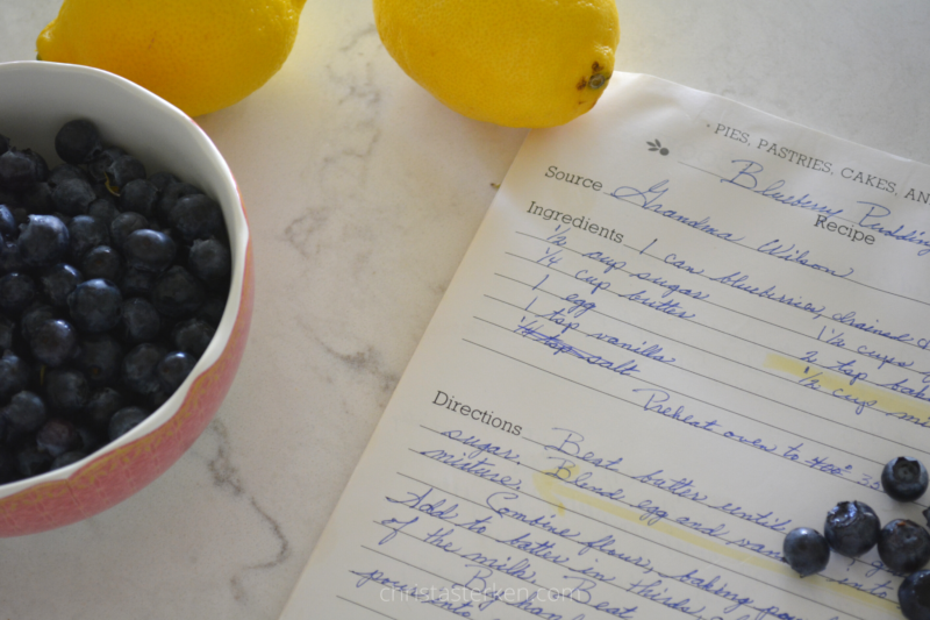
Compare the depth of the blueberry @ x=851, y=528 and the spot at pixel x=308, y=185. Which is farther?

spot at pixel x=308, y=185

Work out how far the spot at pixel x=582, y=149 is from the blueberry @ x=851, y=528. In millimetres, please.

123

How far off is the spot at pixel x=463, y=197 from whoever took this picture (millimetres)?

260

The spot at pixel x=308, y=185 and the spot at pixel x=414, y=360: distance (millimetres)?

60

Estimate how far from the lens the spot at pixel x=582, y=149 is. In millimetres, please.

263

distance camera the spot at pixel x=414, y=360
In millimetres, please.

240

